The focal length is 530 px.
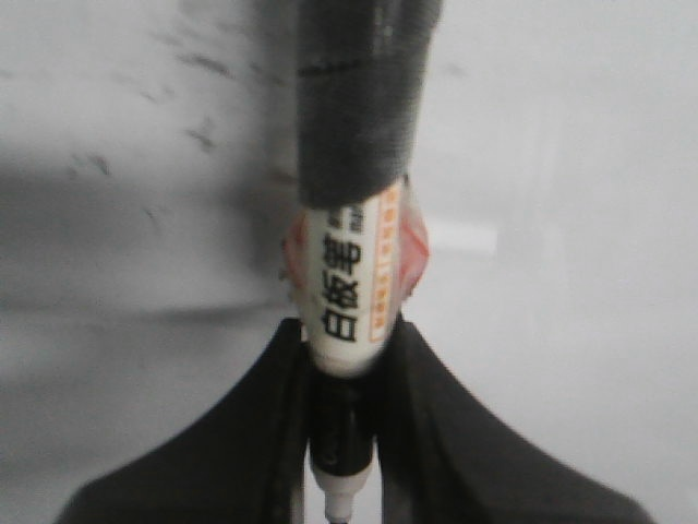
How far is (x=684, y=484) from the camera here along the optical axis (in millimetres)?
255

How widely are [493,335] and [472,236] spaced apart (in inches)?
1.79

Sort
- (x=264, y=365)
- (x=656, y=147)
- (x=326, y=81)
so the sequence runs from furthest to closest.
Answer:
(x=656, y=147) → (x=264, y=365) → (x=326, y=81)

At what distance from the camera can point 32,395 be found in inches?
6.96

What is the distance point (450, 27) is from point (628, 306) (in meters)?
0.11

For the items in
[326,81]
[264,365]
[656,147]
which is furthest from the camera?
[656,147]

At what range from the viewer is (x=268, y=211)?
0.13 m

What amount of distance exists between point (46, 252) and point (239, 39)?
75 mm

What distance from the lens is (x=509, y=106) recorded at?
4.62 inches

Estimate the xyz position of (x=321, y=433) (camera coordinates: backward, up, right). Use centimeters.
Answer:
(-10.9, -4.0, -0.6)

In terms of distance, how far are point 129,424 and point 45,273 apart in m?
0.08

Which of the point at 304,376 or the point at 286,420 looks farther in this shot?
the point at 304,376

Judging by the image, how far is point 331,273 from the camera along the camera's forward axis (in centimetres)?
9.1

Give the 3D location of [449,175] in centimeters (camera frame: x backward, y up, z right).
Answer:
(-12.9, 1.5, 2.4)

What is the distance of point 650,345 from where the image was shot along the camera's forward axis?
17.9 centimetres

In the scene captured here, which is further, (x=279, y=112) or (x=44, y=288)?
(x=44, y=288)

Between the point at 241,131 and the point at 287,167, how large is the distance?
0.01 m

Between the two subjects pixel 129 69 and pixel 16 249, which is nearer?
pixel 129 69

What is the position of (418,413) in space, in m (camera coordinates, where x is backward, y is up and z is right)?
(-0.082, -0.027, 0.010)

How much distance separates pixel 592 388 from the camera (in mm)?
195

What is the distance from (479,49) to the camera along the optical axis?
0.11m

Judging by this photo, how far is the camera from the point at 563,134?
12.3 cm

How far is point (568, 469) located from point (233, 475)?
0.04 metres
